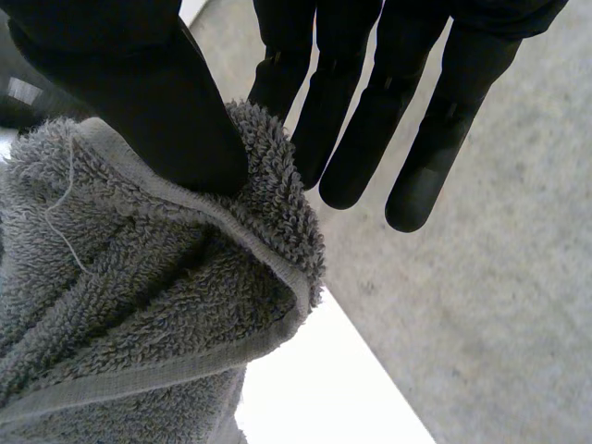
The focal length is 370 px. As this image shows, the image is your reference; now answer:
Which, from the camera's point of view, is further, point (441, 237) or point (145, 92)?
point (441, 237)

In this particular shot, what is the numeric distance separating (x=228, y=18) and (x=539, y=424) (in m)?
1.02

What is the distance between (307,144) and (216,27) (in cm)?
90.7

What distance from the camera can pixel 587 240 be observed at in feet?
1.76

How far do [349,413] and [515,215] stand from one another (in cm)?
40.0

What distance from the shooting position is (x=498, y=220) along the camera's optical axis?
0.59m

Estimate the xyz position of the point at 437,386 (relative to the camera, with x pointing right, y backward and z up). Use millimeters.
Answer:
(255, -638, -295)

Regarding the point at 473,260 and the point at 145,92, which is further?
the point at 473,260

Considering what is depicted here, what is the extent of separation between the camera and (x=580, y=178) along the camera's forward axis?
0.54 meters

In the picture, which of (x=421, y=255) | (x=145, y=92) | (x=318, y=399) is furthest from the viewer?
(x=421, y=255)

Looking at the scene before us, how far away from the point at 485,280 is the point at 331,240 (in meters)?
0.28

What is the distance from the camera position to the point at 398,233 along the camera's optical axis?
0.68 m

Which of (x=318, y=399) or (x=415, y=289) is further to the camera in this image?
(x=415, y=289)

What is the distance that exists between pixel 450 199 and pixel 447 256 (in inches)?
3.93

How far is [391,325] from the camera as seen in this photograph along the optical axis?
67.9cm

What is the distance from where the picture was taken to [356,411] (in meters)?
0.53

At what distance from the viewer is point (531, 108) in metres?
0.57

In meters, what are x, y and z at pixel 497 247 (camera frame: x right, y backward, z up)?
(0.336, -0.595, -0.047)

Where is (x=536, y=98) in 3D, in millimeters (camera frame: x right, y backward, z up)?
(384, -570, 190)

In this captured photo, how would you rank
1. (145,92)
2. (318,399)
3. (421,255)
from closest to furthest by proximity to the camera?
(145,92), (318,399), (421,255)

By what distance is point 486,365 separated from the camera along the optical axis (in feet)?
1.97

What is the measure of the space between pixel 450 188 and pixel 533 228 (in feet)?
0.46

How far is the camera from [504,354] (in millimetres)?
587
